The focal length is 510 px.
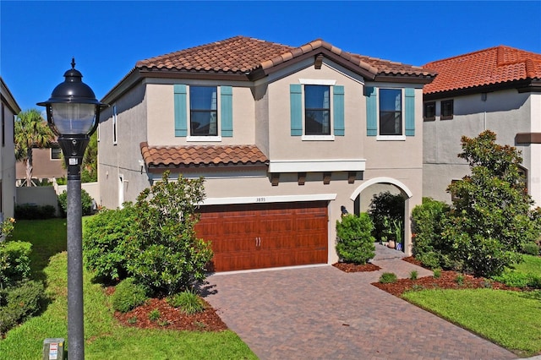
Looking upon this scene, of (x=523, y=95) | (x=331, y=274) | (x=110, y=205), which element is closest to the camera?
(x=331, y=274)

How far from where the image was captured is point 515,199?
14.9 m

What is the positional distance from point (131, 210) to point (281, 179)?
15.9 feet

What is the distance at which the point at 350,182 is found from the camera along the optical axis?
17.0 meters

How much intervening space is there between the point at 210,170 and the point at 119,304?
206 inches

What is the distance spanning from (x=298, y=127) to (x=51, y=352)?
10.5m

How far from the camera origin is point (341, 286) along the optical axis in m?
14.2

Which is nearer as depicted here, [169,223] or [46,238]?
[169,223]

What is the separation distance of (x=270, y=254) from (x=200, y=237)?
7.53ft

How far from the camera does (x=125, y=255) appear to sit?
40.9ft

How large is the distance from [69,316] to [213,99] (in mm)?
11591

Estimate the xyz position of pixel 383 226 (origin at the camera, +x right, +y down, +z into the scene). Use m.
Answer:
(4.41, 1.83, 20.11)

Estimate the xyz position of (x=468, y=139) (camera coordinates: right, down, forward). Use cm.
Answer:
(606, -123, 1573)

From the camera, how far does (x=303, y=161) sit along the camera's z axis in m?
16.0

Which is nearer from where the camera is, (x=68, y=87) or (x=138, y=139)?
(x=68, y=87)

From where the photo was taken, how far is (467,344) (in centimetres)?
992

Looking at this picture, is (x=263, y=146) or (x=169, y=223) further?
(x=263, y=146)

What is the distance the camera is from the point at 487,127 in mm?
21156

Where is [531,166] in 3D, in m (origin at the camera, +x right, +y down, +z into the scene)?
(9.82, -0.53, 19.38)

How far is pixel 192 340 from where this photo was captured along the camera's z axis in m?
9.80

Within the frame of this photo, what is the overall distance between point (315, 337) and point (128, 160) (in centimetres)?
1128

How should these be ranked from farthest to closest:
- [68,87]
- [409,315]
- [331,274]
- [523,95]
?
[523,95], [331,274], [409,315], [68,87]

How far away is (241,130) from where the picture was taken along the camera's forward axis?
54.9 ft
